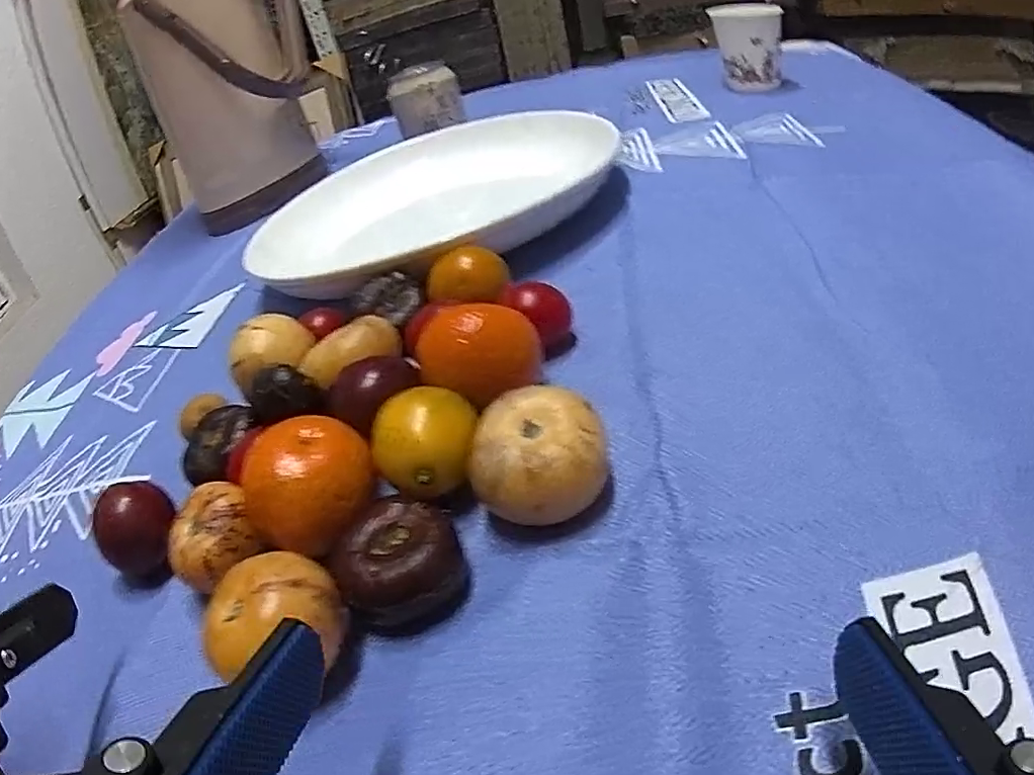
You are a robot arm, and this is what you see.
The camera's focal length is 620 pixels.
### is the pale tan round fruit located at (537, 463) farther from the camera than the paper cup or closer? one word please
closer

### Which is it for the pale tan round fruit located at (537, 463) to reach the small jar: farther from the camera, or closer to it?
farther

### quick one: does the paper cup move right or left to get to the pale tan round fruit located at (537, 463)?
left

### Which side of the image would the paper cup move toward on its way to the small jar, the left or the right?
left

### Estimate the width of the pale tan round fruit located at (537, 463): is it below 3 cm?
no

